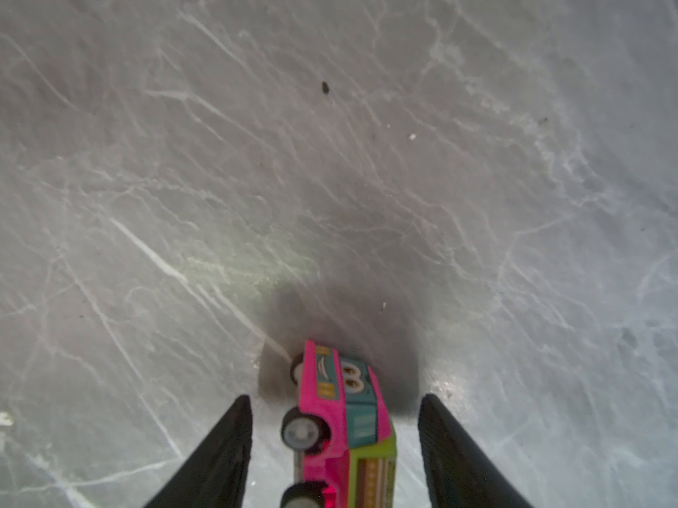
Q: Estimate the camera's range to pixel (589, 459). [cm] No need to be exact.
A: roughly 11 cm
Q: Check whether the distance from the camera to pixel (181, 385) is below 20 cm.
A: yep
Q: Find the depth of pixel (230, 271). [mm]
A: roughly 99 mm
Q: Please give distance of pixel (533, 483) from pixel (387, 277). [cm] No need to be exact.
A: roughly 9 cm
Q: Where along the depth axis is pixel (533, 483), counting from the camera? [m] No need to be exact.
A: roughly 0.11 m
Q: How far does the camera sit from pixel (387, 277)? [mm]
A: roughly 97 mm
